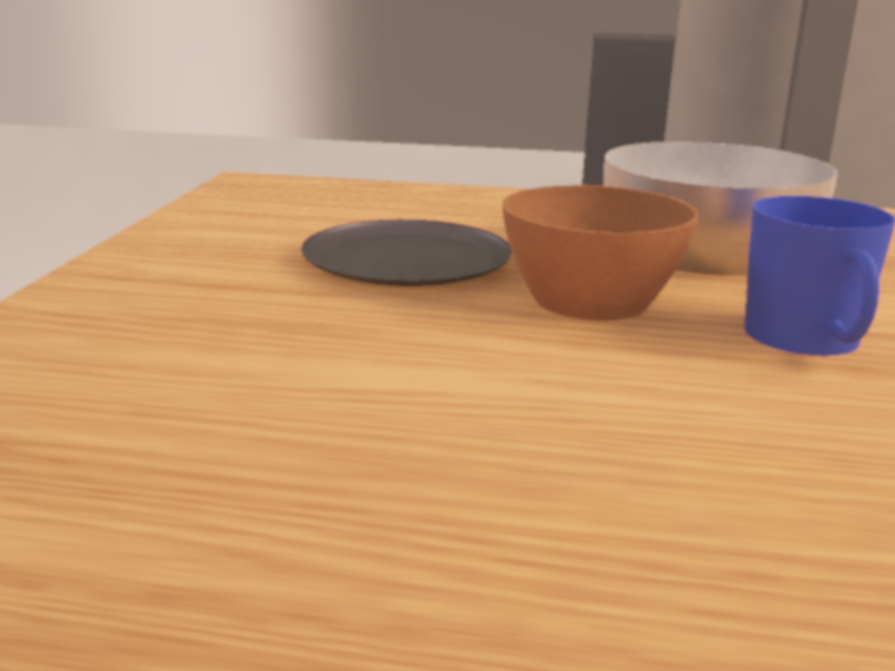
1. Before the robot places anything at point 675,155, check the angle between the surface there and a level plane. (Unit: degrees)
87 degrees
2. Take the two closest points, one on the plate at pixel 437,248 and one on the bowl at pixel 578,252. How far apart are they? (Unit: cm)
3 cm
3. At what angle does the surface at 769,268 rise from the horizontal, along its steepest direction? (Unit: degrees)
86 degrees
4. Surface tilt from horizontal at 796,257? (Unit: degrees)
86 degrees
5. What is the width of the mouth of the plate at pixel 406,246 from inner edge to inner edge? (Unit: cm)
19 cm
